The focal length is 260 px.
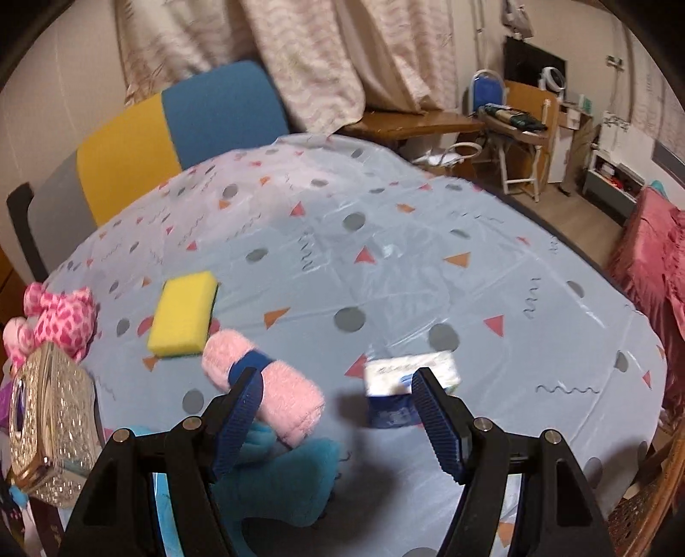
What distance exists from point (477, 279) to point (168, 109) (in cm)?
94.7

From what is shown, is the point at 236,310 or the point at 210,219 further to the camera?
the point at 210,219

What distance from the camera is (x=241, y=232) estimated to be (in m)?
0.376

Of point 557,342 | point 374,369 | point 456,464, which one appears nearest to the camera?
point 456,464

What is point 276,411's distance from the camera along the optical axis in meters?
0.172

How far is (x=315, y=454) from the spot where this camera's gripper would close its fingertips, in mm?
63

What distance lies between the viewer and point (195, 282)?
0.280 meters

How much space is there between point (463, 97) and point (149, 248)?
5.792 ft

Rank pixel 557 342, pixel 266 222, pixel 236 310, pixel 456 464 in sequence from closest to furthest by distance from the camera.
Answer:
pixel 456 464, pixel 557 342, pixel 236 310, pixel 266 222

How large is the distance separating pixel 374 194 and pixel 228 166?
321 mm

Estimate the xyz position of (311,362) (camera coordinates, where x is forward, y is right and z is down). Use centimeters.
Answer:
(23.4, -2.2, 5.8)

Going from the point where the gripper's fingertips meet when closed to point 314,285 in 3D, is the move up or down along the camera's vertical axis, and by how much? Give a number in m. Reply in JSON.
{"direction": "up", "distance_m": 0.052}

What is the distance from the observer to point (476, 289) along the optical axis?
25.8 centimetres

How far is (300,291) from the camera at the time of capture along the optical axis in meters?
0.291

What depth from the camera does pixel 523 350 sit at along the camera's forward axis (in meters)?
0.201

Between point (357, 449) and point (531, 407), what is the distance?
5.93 inches

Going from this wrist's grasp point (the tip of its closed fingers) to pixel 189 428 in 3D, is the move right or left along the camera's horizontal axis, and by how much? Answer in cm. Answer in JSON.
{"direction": "left", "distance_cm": 4.8}

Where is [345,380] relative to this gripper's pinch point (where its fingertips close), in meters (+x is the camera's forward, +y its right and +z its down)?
(0.089, 0.006, 0.033)

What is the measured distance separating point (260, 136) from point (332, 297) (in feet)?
2.367

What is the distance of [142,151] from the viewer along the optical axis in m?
0.568

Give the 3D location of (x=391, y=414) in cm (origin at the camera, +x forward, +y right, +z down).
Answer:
(15.0, 3.4, 7.1)

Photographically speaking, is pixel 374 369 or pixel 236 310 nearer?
pixel 374 369

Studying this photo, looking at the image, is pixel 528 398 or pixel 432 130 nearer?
pixel 528 398

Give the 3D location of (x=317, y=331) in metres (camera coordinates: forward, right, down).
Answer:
(0.254, -0.018, 0.032)

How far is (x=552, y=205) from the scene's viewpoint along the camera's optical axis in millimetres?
1227

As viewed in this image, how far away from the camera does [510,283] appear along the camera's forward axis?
25.5cm

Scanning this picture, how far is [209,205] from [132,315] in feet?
0.771
